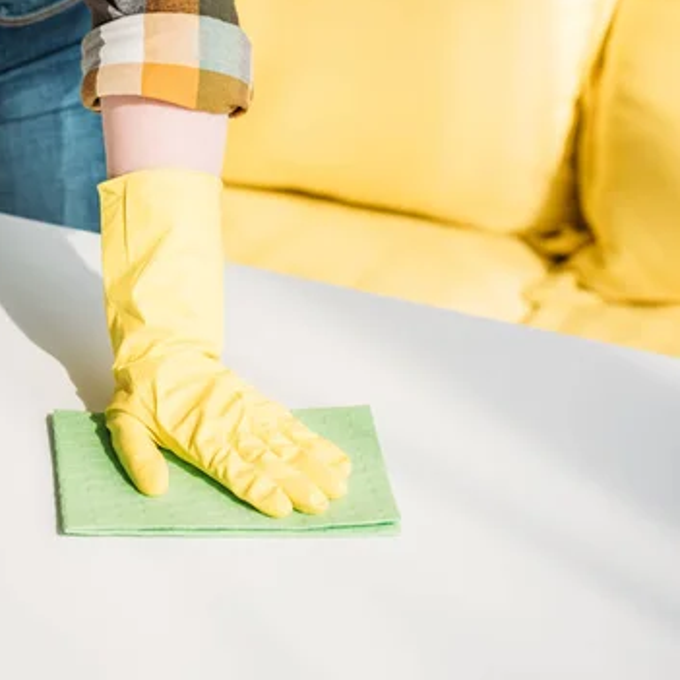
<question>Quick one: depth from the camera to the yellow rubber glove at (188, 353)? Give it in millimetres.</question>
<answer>Roughly 1187 millimetres.</answer>
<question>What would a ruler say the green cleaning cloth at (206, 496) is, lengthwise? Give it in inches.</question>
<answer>8.1 inches, roughly.</answer>
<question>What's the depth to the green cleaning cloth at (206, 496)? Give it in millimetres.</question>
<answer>It's roughly 1139 millimetres from the lens.</answer>
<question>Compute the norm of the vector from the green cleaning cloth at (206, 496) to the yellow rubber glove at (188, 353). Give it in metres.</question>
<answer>Looks like 0.100 metres.</answer>
